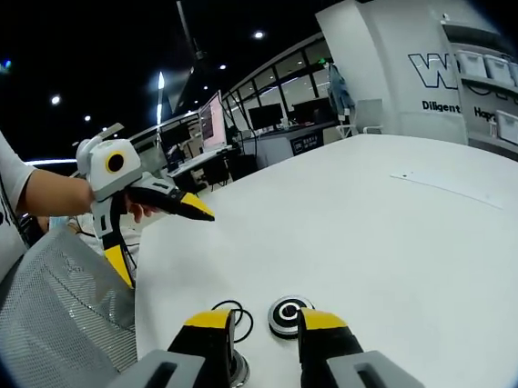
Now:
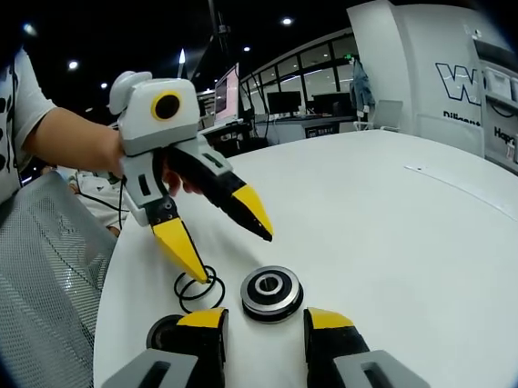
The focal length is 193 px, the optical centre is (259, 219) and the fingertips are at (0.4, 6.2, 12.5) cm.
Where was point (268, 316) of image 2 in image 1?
[290, 335]
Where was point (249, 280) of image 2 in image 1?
[274, 308]
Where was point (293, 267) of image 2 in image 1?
[304, 292]
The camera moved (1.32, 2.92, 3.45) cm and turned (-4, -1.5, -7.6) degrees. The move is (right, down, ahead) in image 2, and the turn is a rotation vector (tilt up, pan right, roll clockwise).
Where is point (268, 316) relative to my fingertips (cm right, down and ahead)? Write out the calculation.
Same point in image 1: (290, 335)
Lens distortion: too large to triangulate
Depth by eye ≈ 11.6 cm
Right of the camera ≈ 0.6 cm
Down from the camera ≈ 6.5 cm
Offset = (right, down, depth) − fingertips = (0.6, 6.5, 11.6) − (0.4, 6.2, 12.5) = (0.2, 0.3, -0.9) cm
Between the fingers? yes
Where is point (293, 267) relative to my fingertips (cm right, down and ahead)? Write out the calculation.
Same point in image 1: (304, 292)
Lens distortion: too large to triangulate
Depth by eye ≈ 16.4 cm
Right of the camera ≈ 3.0 cm
Down from the camera ≈ 4.3 cm
Offset = (right, down, depth) − fingertips = (3.0, 4.3, 16.4) − (0.4, 6.2, 12.5) = (2.6, -1.9, 3.9) cm
Between the fingers? no
